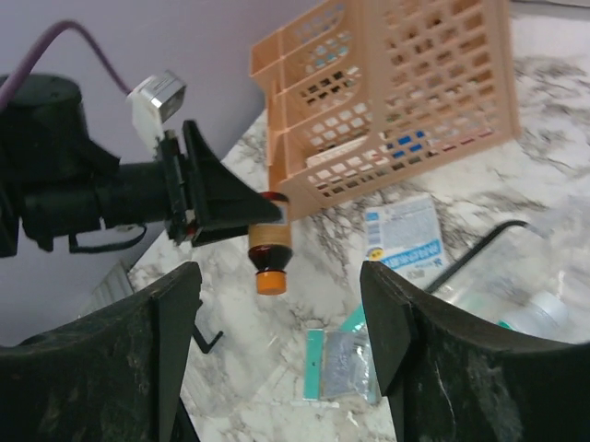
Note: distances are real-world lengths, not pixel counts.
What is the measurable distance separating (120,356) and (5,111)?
0.767 ft

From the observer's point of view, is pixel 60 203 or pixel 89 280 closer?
pixel 60 203

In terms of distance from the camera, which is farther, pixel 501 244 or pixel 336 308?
pixel 336 308

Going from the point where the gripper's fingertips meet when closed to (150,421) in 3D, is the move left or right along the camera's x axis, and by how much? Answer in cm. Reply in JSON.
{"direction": "left", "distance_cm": 3.2}

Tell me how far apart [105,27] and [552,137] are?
0.597m

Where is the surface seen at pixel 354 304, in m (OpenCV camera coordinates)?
(0.068, 0.096, 0.427)

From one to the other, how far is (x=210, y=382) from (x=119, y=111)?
1.444 feet

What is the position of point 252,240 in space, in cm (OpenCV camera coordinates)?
(-4.2, 1.7, 34.5)

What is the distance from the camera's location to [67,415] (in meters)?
0.062

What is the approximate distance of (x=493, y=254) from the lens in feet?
1.215

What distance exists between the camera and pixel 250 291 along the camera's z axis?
1.703ft

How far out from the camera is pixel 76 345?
0.067 m

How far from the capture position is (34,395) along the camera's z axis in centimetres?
5.3

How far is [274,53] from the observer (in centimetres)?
62.3

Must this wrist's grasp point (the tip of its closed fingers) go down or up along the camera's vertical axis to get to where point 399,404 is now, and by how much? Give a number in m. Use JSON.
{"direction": "down", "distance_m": 0.032}

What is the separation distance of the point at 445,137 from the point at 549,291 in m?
0.188

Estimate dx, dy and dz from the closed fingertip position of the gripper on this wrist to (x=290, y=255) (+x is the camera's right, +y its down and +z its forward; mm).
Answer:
(1, 13, 201)

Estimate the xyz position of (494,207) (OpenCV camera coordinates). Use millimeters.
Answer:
(214, -16, 390)

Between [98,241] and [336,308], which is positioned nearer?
[336,308]

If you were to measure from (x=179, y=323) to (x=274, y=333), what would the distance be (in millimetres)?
364

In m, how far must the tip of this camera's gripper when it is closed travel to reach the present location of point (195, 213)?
0.172

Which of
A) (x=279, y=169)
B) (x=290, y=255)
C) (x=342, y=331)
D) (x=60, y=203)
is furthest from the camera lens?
(x=279, y=169)

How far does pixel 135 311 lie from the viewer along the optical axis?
0.300ft

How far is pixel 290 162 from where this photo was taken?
18.36 inches

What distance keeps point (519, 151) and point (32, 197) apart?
47.1cm

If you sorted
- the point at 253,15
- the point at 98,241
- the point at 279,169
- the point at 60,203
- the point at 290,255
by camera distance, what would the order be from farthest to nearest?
the point at 98,241
the point at 253,15
the point at 279,169
the point at 290,255
the point at 60,203

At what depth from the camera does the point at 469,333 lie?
7.4cm
